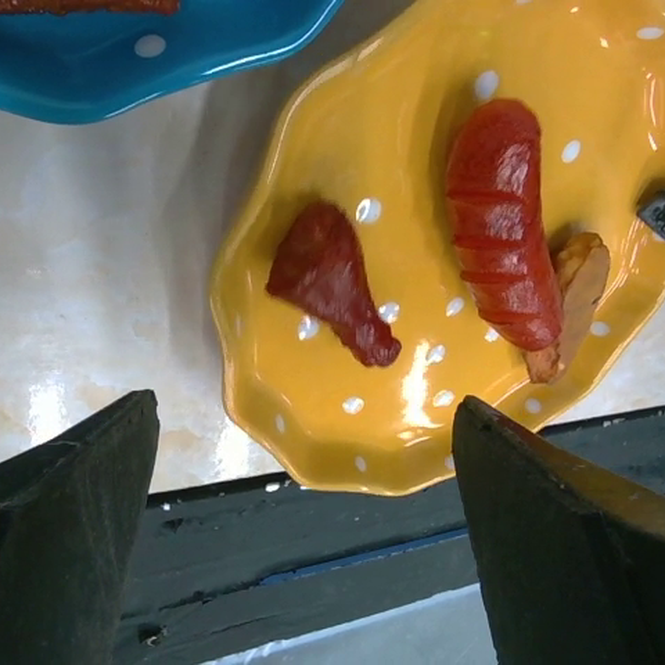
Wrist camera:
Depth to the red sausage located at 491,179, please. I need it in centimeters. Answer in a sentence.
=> The red sausage located at 491,179 lies at roughly 17.2 cm from the camera.
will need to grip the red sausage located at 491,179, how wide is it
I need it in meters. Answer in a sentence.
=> The estimated width of the red sausage located at 491,179 is 0.026 m.
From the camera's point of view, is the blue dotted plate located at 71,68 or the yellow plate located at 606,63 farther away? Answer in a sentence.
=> As for the yellow plate located at 606,63 and the blue dotted plate located at 71,68, the farther away is the yellow plate.
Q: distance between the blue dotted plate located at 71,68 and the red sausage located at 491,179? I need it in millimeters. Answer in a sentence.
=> In the real scene, the blue dotted plate located at 71,68 and the red sausage located at 491,179 are separated by 114 mm, point to point.
